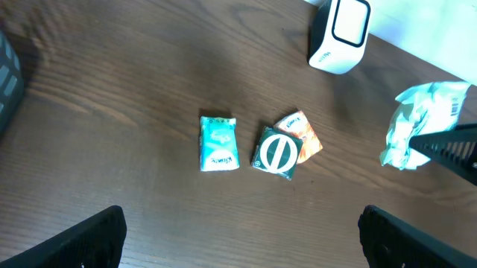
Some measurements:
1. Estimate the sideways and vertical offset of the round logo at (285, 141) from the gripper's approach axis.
Right 6.7cm / down 9.6cm.
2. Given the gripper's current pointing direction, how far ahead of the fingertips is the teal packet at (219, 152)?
21.5cm.
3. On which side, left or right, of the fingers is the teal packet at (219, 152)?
Left.
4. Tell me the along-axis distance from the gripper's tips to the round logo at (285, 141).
24.8cm.
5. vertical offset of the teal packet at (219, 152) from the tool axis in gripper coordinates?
Down 9.5cm.
